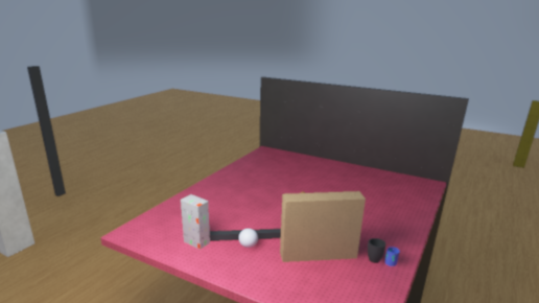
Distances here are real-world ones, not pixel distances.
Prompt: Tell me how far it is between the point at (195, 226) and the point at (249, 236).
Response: 16.0 cm

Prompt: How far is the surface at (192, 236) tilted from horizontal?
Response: 90°

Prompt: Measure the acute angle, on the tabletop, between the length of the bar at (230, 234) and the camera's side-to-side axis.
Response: 7°

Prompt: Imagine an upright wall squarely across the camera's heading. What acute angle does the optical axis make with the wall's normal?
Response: 20°

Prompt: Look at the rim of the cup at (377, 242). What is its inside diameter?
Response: 4.2 cm

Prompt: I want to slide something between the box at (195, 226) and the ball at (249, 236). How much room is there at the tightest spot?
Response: 9.1 cm

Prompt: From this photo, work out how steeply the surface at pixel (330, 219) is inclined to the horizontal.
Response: 90°

